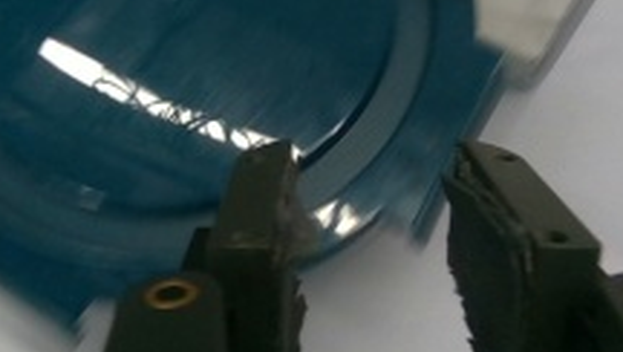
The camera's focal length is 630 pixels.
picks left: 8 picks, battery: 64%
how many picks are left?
There are 8 picks left.

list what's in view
A shiny dark blue plastic item with a rounded rim, part of a whitish object at the top right, a pale surface and two dark gripper fingers.

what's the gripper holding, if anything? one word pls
Nothing

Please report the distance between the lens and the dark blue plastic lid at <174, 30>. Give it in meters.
0.153

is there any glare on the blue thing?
Yes, there's a bright streak of reflected light across it.

